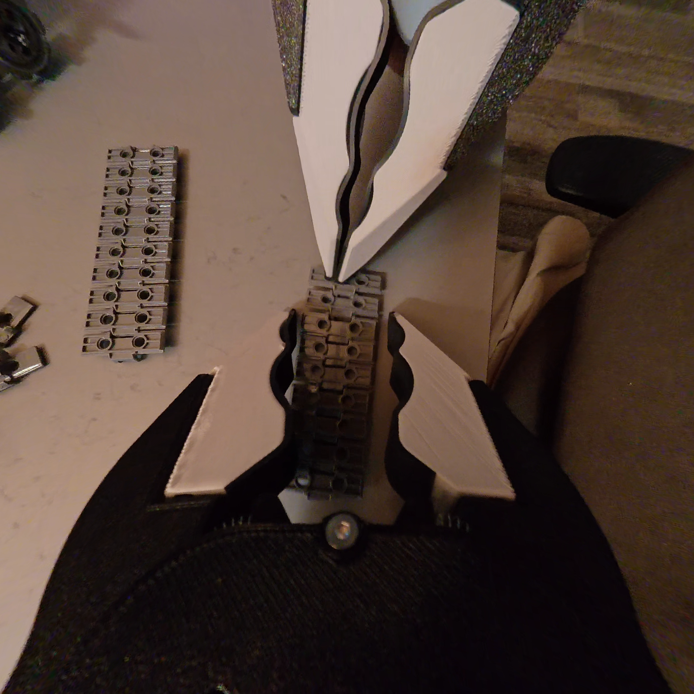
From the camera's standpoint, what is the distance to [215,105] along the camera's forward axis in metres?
0.182

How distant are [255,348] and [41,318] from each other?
0.425ft

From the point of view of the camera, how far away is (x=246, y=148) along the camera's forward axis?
0.175 metres

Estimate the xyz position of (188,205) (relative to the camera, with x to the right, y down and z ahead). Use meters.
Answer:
(-0.090, -0.081, 0.166)

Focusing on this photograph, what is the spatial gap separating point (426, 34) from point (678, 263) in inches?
5.46

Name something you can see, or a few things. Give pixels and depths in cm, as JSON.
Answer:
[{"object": "table", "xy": [225, 150], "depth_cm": 17.5}]

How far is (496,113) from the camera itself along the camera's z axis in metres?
0.094

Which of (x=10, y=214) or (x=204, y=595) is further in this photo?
(x=10, y=214)

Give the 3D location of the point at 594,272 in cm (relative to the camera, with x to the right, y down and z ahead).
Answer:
(13.6, -4.1, 16.1)

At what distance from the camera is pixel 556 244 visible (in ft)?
0.860

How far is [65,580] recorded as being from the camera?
4.9 centimetres

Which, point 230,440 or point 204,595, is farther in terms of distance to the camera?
point 230,440

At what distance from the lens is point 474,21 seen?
8.5 cm

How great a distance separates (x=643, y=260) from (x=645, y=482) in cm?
10.1

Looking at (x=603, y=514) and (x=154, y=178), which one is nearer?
(x=603, y=514)

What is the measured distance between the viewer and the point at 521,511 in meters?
0.059

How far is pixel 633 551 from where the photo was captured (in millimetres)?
111

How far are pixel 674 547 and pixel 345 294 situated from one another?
0.525 feet
